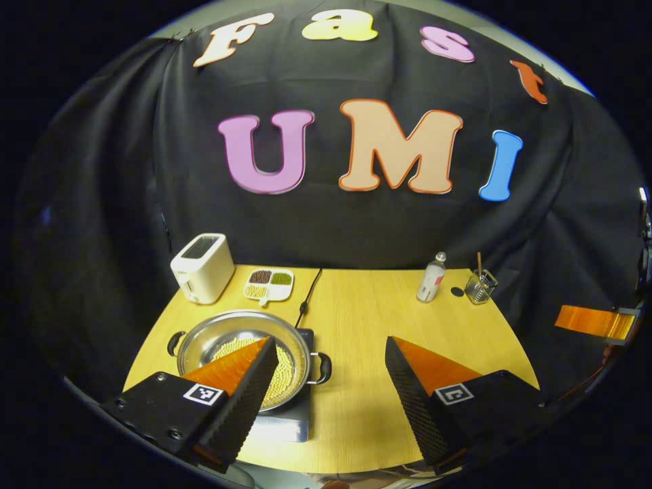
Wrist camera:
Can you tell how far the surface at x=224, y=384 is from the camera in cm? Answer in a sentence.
The surface at x=224, y=384 sits 7.3 cm from the camera.

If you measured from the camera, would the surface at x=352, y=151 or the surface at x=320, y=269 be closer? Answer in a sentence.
In the depth comparison of the surface at x=352, y=151 and the surface at x=320, y=269, the closer one is the surface at x=352, y=151.

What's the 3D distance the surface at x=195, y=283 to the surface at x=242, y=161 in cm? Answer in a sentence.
The vector from the surface at x=195, y=283 to the surface at x=242, y=161 has a length of 42.5 cm.

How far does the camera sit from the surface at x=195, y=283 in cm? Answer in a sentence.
As far as I can tell, the surface at x=195, y=283 is 53.2 cm from the camera.

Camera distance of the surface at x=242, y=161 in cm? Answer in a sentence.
Along the camera's viewing axis, the surface at x=242, y=161 is 56.9 cm out.

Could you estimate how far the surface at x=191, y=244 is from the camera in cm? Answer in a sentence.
The surface at x=191, y=244 sits 60.9 cm from the camera.

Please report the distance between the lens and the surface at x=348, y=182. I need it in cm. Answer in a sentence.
Seen from the camera, the surface at x=348, y=182 lies at a depth of 57.9 cm.

